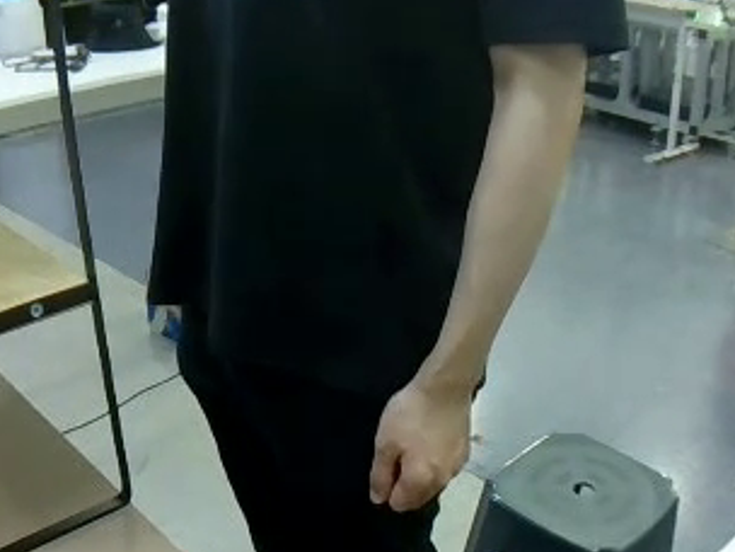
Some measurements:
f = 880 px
1. Straight-line distance, point (35,349) to the black stool @ (564,519) in centimeters?
185 centimeters
2. how far point (668,400) from the black shirt @ (359,105)
(Unit: centimeters)
195 centimeters
3. Guess how far the black shirt @ (359,105) is from the lens. (Unit: centimeters)
64 centimeters
